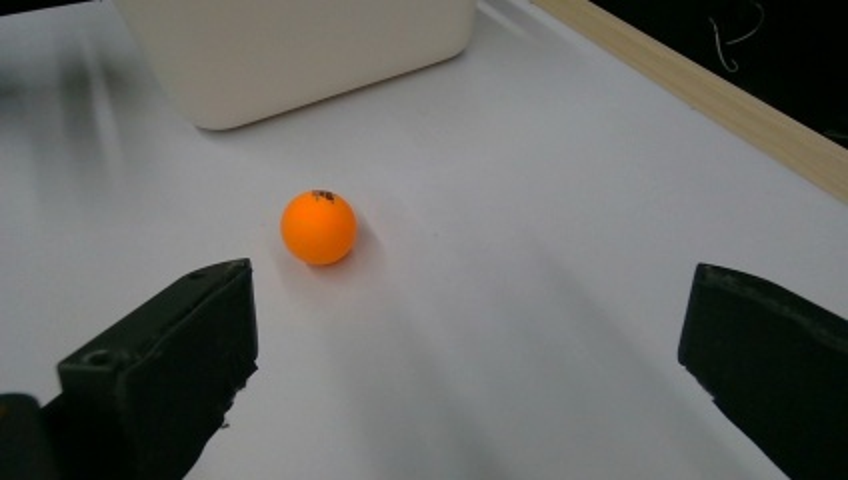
The ball at (x=319, y=229) has a width of 4 cm.
